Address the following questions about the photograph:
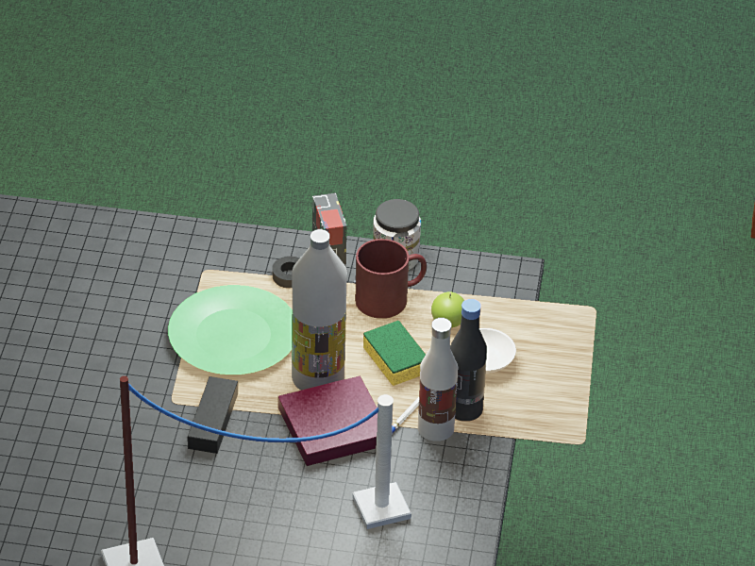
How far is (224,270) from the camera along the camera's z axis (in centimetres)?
470.9

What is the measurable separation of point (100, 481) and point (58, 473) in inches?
2.79

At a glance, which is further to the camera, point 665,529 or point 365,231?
point 365,231

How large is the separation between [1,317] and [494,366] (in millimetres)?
834

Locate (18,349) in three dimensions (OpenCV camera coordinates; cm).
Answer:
(-59.8, 11.1, 455.4)

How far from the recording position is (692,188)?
5983mm

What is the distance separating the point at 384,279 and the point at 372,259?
9.0cm

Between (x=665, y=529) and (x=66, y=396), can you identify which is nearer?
(x=66, y=396)

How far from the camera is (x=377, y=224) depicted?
4.671 metres

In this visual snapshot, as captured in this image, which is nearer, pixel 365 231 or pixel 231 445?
pixel 231 445

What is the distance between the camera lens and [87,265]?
4710 mm

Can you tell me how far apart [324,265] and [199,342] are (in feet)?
1.146

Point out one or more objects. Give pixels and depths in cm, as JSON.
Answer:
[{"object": "bottle", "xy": [438, 386], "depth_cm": 433.4}]

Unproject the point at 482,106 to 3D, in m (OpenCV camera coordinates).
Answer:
(0.238, -0.400, 6.176)

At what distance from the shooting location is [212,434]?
14.358ft

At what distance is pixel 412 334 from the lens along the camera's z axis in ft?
15.095

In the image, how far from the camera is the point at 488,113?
6156 millimetres

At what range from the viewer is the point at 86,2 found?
6426 mm
